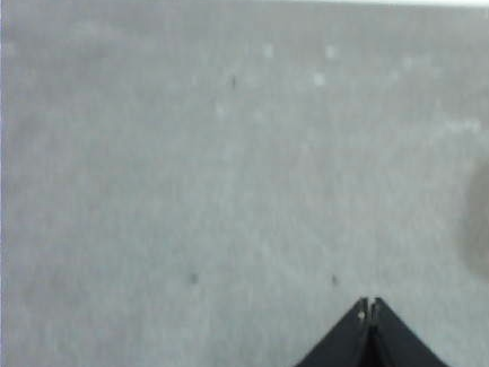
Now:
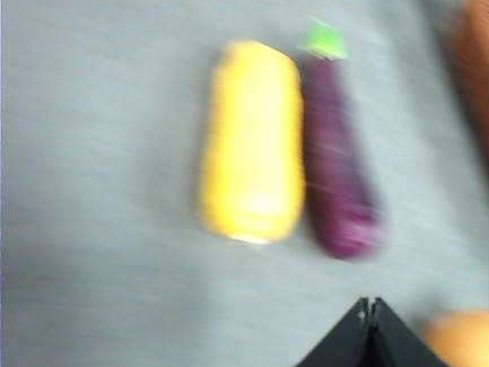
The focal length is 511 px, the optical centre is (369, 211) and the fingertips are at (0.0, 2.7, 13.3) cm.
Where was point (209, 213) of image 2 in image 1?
out of view
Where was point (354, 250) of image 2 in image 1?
out of view
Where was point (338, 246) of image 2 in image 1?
out of view
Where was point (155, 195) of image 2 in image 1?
[479, 263]
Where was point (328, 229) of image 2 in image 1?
out of view
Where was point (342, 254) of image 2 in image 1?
out of view
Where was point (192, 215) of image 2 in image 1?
out of view
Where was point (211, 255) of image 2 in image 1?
out of view
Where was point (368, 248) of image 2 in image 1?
out of view
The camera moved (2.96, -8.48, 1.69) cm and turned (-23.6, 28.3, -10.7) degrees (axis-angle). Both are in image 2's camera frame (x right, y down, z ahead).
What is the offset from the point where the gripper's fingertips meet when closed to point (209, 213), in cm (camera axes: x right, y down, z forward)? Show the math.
Match in image 1: out of view, so can't triangulate
Depth ≈ 25.3 cm
Right of the camera = (x - centre x) · depth / focal length = (209 - 369) · 25.3 / 511 = -7.9 cm
Down from the camera = (y - centre y) · depth / focal length = (213 - 211) · 25.3 / 511 = 0.1 cm
Offset = (right, down, depth) - fingertips = (-7.9, 0.1, 25.3) - (0.0, 2.7, 13.3) = (-7.9, -2.6, 12.0) cm
Between the fingers? no
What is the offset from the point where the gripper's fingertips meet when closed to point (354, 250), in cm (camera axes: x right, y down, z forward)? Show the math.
Match in image 1: out of view, so can't triangulate
Depth ≈ 27.6 cm
Right of the camera = (x - centre x) · depth / focal length = (354 - 369) · 27.6 / 511 = -0.8 cm
Down from the camera = (y - centre y) · depth / focal length = (250 - 211) · 27.6 / 511 = 2.1 cm
Offset = (right, down, depth) - fingertips = (-0.8, 2.1, 27.6) - (0.0, 2.7, 13.3) = (-0.8, -0.6, 14.3) cm
Between the fingers? no
